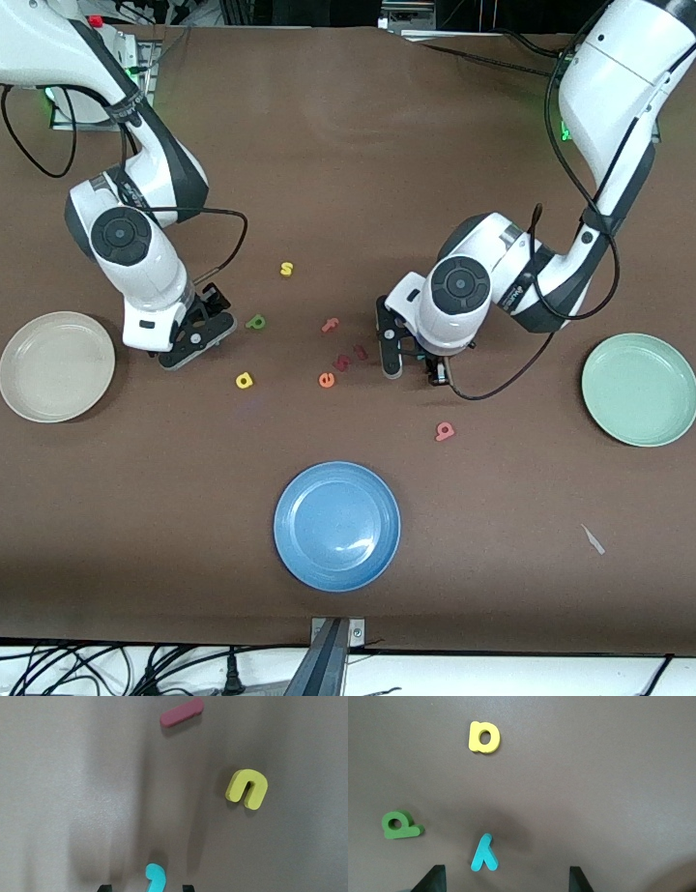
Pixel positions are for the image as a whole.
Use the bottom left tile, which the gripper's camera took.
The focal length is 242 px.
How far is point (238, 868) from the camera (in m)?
0.170
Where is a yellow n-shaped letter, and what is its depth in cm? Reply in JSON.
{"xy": [248, 776], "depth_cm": 15.7}
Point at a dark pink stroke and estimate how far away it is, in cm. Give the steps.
Pixel: (182, 712)
Opposite edges: (160, 722), (204, 703)
Size in pixels = sqrt((204 - 160)^2 + (722 - 703)^2) = 48 px
Real size: about 3.0 cm
Distance from the camera = focal length * real size / size in pixels = 242 * 3.0 / 48 = 15.1 cm
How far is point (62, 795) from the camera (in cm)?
15.7
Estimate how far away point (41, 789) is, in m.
0.156
